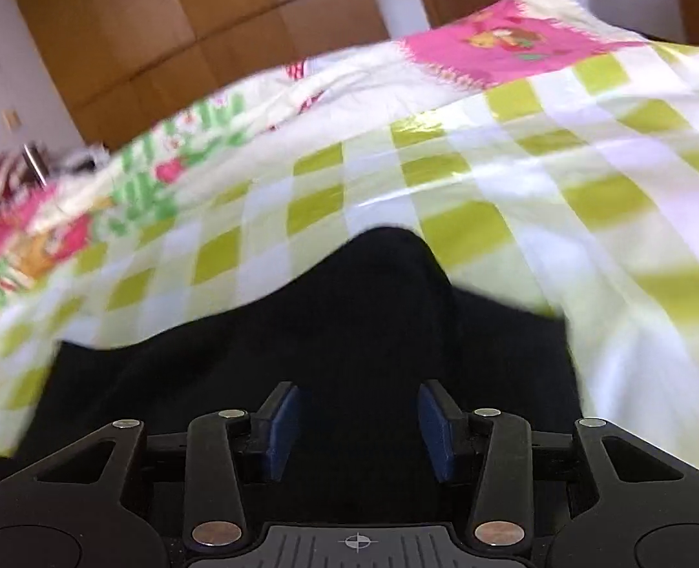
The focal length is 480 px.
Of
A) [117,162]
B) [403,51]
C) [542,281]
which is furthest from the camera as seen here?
[117,162]

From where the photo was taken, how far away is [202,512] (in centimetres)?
6.3

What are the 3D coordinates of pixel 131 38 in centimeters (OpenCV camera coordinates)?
(-106.7, -118.8, 195.1)

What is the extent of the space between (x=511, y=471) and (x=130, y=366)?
0.281 meters

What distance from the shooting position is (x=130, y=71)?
204.7 centimetres

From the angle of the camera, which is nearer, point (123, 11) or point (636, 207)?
point (636, 207)

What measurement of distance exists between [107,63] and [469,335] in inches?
97.19

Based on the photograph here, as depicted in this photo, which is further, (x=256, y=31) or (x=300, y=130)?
(x=256, y=31)

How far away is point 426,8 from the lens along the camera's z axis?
7.847 ft

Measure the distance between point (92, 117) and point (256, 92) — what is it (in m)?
1.683

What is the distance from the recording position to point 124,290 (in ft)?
1.598

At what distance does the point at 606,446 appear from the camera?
0.260ft

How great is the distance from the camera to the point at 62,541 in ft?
0.165

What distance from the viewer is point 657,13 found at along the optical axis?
5.376ft

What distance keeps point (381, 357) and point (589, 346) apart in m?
0.100

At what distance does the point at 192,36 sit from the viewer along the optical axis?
1.972m

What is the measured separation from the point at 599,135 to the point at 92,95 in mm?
2470

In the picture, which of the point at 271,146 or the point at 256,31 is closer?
the point at 271,146

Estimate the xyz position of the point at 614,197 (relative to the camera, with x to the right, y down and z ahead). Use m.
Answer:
(0.187, -0.061, 0.300)

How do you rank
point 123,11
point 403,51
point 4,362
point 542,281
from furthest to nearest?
point 123,11
point 403,51
point 4,362
point 542,281

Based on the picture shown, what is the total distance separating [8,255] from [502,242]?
0.823m

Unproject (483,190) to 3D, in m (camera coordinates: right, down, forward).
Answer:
(0.102, -0.071, 0.353)

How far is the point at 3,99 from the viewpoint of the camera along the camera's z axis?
1690mm
